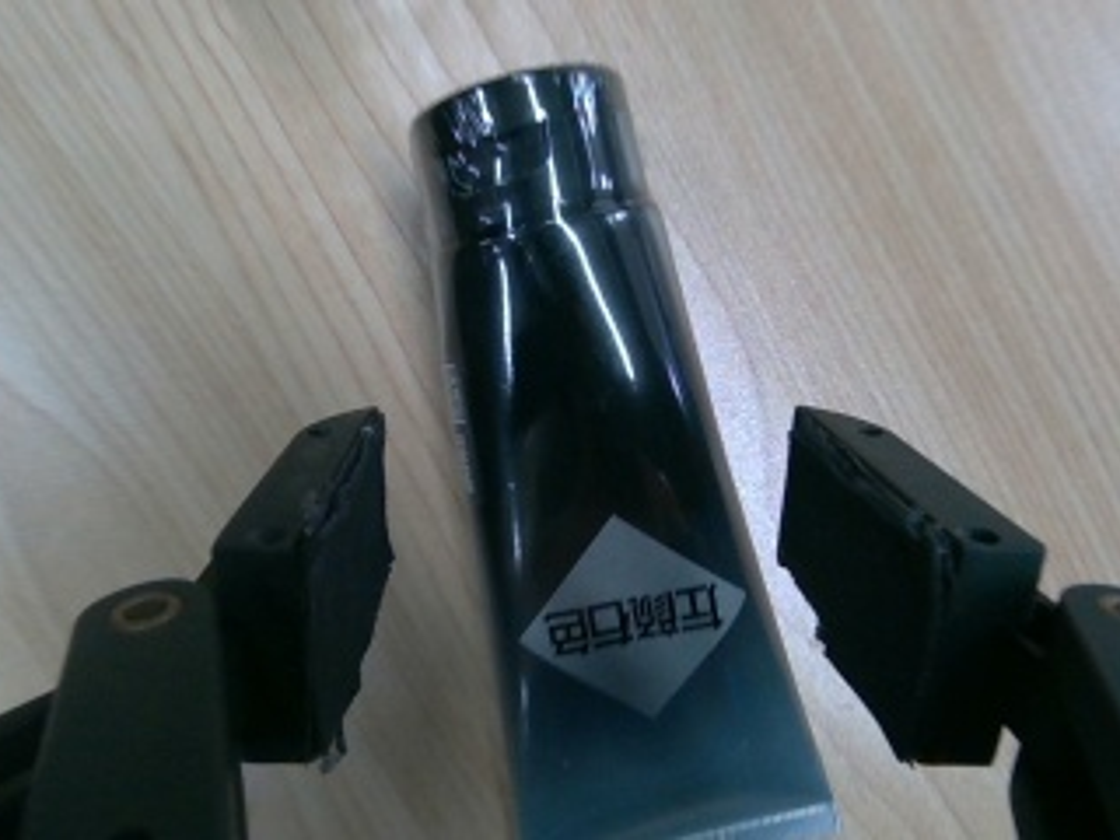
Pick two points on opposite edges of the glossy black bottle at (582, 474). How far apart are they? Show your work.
Physical size ≈ 4.1 cm
Opposite edges: (473, 502), (714, 441)
Apparent size = √((714 - 473)² + (502 - 441)²) = 249 px
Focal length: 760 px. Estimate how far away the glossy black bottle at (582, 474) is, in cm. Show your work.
Distance from the camera = focal length × physical size / apparent size = 760 × 4.1 / 249 = 12.5 cm
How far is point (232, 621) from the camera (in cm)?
7.0
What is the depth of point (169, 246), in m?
0.15
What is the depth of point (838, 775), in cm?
15.1
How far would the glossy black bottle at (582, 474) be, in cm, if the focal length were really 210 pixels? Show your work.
Distance from the camera = focal length × physical size / apparent size = 210 × 4.1 / 249 = 3.5 cm
